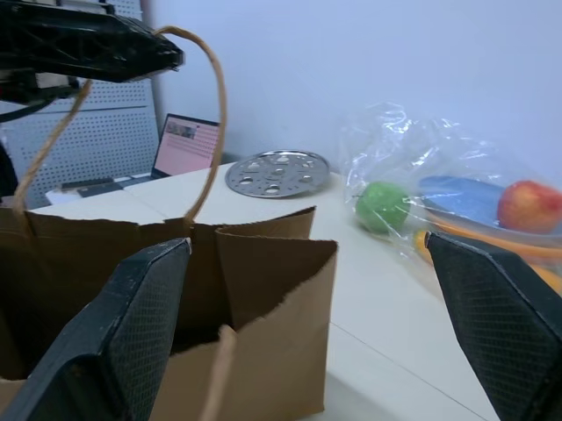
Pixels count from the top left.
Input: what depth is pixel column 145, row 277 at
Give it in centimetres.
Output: 7.1
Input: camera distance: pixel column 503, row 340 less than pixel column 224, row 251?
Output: Yes
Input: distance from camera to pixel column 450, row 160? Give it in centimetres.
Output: 51.5
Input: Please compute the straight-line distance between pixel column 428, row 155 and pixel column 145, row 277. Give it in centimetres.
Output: 52.1
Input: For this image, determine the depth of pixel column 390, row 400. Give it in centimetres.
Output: 25.6
